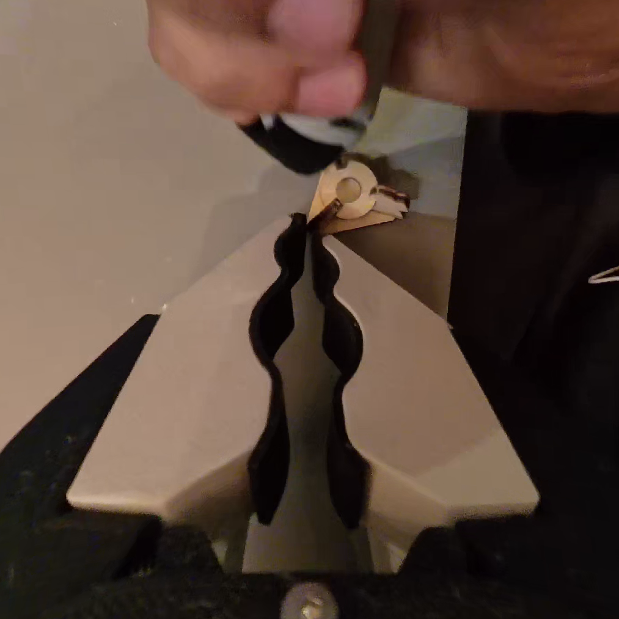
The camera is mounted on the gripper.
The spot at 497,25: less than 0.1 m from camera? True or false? True
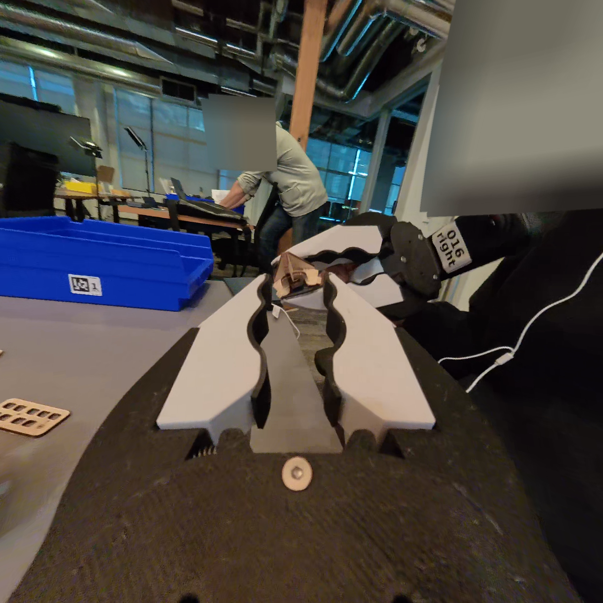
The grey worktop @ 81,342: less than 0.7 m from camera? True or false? True
